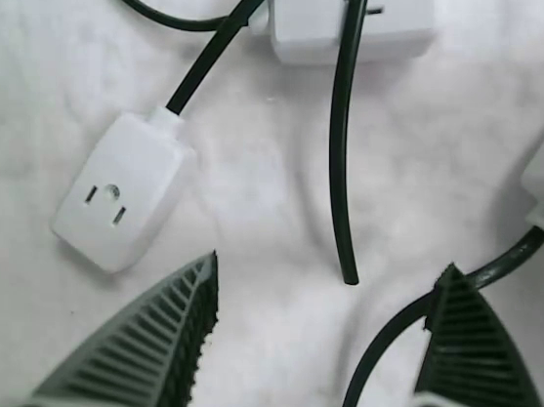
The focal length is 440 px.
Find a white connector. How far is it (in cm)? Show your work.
Pixel: (127, 189)
Edges: (85, 255), (173, 114)
Span in the image = sqrt((173 - 85)^2 + (255 - 114)^2) = 166 px
Physical span: about 4.9 cm
Depth = focal length * physical span / span in the image = 440 * 4.9 / 166 = 13.0 cm
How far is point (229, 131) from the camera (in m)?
0.14
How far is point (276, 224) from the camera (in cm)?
13.8
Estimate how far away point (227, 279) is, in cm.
14.2
